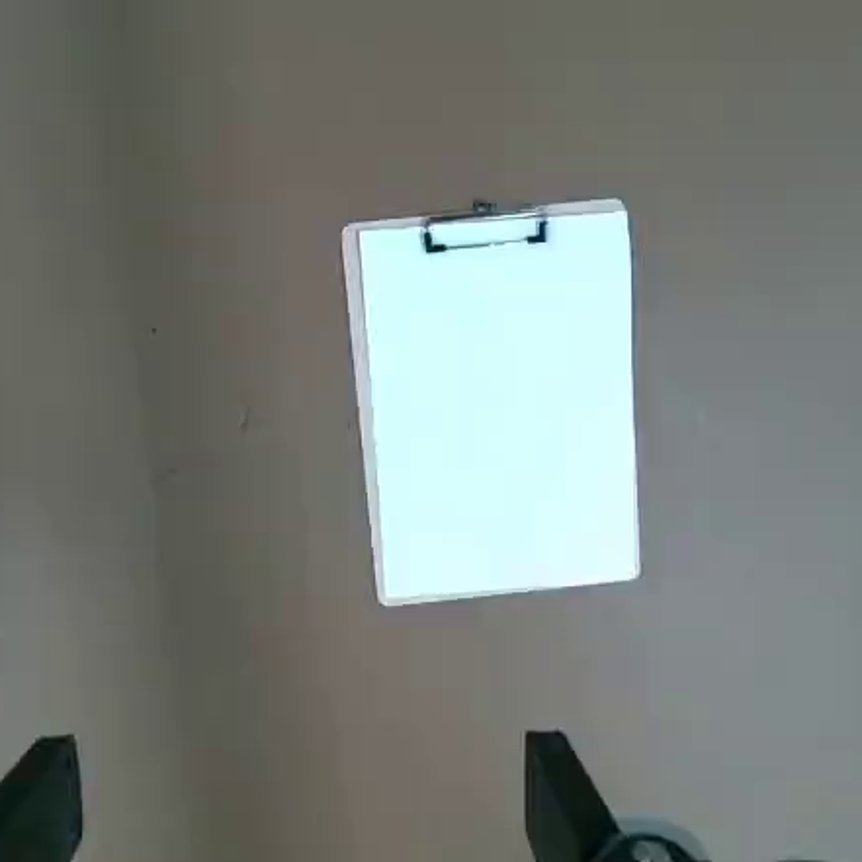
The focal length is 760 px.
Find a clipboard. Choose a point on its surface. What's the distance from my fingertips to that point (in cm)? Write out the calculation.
Where the fingertips would meet: at (309, 737), depth ≈ 15.6 cm
Clipboard: at (495, 401), depth ≈ 60.8 cm
Ahead = object depth − fingertip depth = 60.8 − 15.6 = 45.2 cm
Right of the fingertips ≈ 12.5 cm
Down from the fingertips ≈ -11.1 cm
Total distance = √(ahead² + right² + down²) = √(45.2² + 12.5² + (-11.1)²) = 48.2 cm
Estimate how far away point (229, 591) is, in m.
0.627
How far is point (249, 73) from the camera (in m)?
0.566
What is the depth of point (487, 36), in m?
0.567
